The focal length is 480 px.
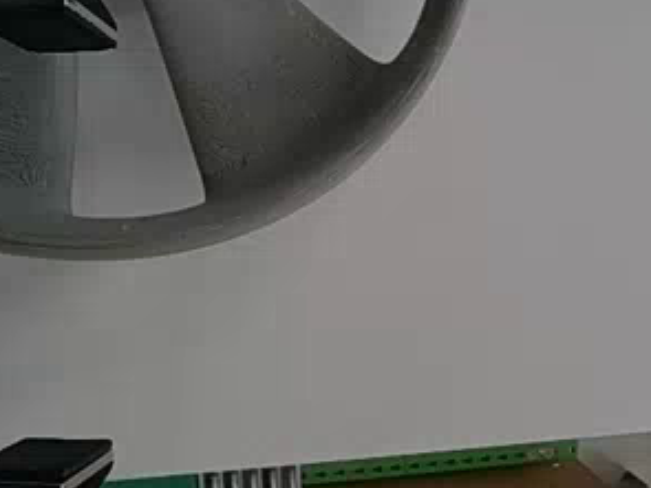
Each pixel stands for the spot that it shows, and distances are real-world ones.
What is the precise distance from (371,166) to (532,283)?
12.6 centimetres

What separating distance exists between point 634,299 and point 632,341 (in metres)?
0.03

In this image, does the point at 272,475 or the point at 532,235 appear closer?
the point at 532,235

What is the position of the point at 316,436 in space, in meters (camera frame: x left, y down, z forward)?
(0.005, 0.118, 0.294)

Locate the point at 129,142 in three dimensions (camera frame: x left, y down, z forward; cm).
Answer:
(10.7, -5.6, 26.9)

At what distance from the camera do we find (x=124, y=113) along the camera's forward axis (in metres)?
0.27

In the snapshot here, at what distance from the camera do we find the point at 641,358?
11.87 inches

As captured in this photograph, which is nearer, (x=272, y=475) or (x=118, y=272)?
(x=118, y=272)

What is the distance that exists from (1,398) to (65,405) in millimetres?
34

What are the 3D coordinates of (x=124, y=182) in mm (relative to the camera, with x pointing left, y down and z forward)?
(111, -34, 272)

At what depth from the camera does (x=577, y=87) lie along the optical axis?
0.28 m

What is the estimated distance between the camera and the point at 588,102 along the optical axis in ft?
0.93

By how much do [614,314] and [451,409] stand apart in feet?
0.41

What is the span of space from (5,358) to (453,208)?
0.27 meters

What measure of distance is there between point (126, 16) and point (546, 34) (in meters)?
0.24

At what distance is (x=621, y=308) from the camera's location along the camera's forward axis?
0.30 m

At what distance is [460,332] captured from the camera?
293mm

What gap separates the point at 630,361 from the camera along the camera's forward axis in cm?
30.1

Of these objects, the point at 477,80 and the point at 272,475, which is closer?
the point at 477,80

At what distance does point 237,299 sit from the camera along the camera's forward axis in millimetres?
282

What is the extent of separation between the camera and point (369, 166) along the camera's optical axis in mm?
279
